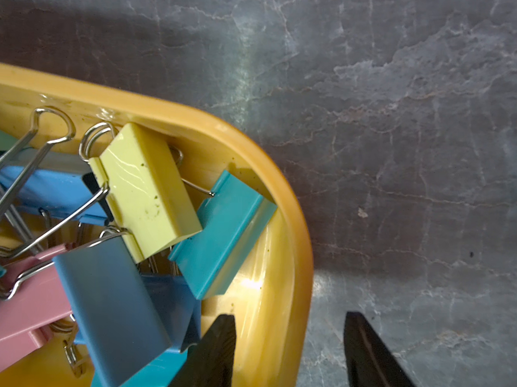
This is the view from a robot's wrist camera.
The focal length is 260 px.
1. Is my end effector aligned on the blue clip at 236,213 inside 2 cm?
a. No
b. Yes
a. No
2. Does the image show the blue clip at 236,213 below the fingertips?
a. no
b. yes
a. no
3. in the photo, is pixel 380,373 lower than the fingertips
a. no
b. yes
b. yes
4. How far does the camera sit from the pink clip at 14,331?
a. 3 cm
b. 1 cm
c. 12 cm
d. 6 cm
c. 12 cm
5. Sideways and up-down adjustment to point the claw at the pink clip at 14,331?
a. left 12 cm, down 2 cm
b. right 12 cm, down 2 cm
a. left 12 cm, down 2 cm
